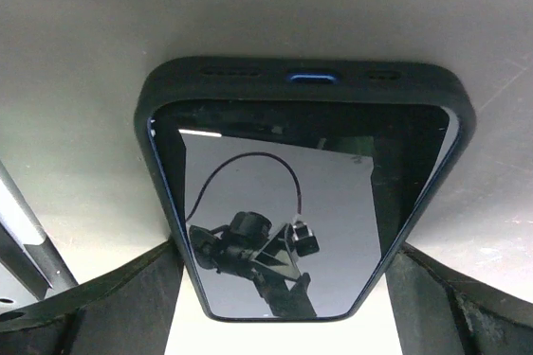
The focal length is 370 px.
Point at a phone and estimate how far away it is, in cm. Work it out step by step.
Position in the image: (304, 165)
Edge pixels: (156, 187), (433, 193)
Apparent size = sqrt((433 - 156)**2 + (193 - 187)**2) = 277 px
Actual size ~ 7.5 cm
Depth = focal length * actual size / apparent size = 370 * 7.5 / 277 = 10.0 cm
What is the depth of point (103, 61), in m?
0.080
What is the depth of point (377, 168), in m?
0.093
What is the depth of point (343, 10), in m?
0.071
